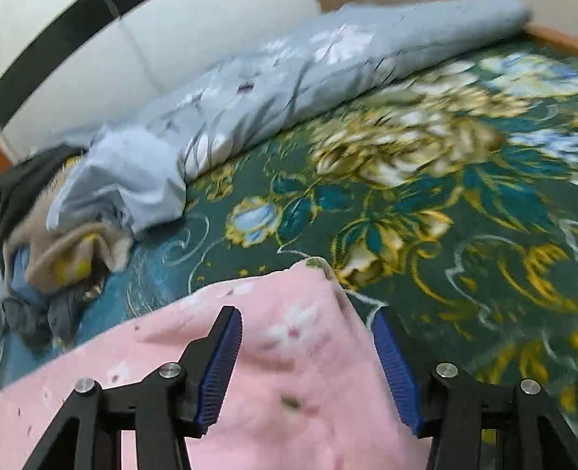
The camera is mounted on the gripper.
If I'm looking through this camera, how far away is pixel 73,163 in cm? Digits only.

43.0

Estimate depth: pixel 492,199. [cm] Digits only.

21.1

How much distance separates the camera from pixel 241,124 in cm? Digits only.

42.5

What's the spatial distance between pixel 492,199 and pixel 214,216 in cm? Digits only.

30.9

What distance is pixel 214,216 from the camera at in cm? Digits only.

36.9

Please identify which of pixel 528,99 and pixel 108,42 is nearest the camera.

pixel 528,99

